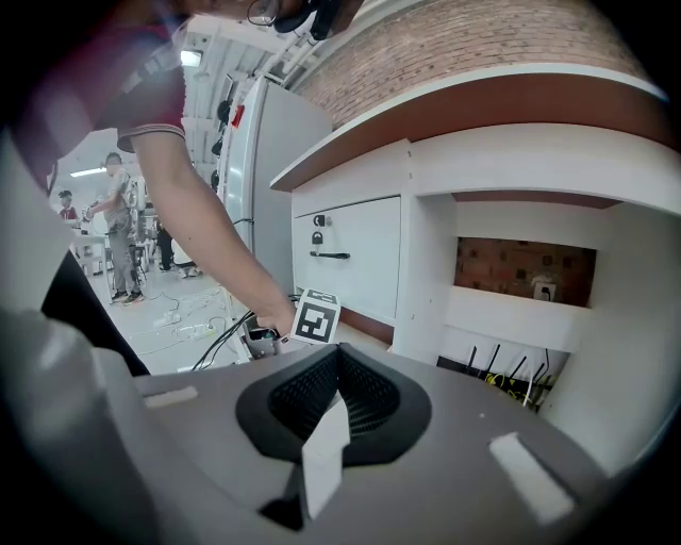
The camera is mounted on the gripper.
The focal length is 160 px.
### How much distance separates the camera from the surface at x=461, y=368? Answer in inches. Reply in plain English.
I'd say 20.0 inches.

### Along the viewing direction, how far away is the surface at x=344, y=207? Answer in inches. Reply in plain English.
Estimated at 11.1 inches.

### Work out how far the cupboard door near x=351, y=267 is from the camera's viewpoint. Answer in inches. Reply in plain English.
Roughly 11.2 inches from the viewpoint.

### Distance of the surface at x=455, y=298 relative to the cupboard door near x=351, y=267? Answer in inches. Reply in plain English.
Estimated: 17.7 inches.

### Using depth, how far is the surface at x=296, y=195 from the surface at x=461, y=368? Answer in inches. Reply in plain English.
It comes to 34.5 inches.

